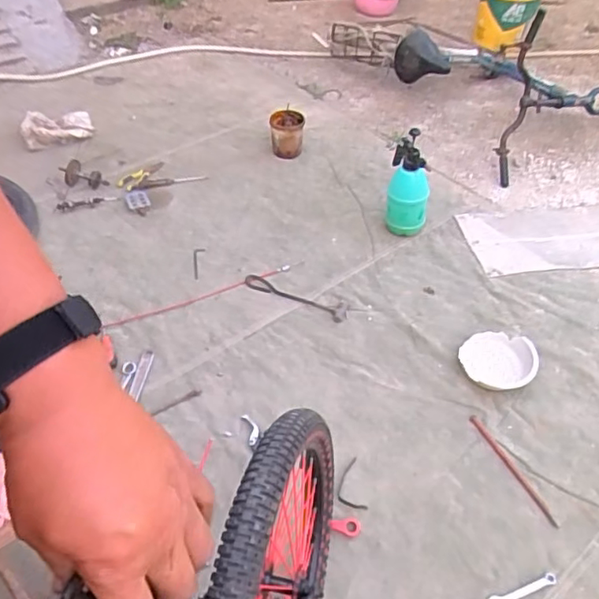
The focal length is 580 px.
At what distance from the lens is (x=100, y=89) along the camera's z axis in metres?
2.371

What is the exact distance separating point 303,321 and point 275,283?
16.3 cm

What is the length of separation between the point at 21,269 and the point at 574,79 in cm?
233.8

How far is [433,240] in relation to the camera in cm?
165.9

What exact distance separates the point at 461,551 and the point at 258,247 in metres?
0.949

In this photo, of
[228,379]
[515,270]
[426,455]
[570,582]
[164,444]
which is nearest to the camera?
[164,444]

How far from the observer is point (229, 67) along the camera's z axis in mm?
2430

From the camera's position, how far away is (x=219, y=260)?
1.645 m

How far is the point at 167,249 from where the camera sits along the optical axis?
1.674 m

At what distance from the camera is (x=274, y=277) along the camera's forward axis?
1.601 m

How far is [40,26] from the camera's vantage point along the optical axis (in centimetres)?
247.8

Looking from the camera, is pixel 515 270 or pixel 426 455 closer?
pixel 426 455

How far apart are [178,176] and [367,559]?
4.326 feet

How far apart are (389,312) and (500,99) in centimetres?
102.3

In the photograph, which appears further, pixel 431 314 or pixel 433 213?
pixel 433 213

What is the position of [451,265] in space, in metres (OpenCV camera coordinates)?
(0.419, -0.095, 1.595)

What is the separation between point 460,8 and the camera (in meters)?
2.361

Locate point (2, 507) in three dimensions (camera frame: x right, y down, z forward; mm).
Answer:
(-447, 314, 871)

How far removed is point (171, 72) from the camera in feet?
7.858

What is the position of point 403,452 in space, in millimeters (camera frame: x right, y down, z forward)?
(224, 330, 1248)

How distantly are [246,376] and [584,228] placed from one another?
107.1 centimetres

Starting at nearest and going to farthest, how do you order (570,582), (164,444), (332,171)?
1. (164,444)
2. (570,582)
3. (332,171)

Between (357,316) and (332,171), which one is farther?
(332,171)
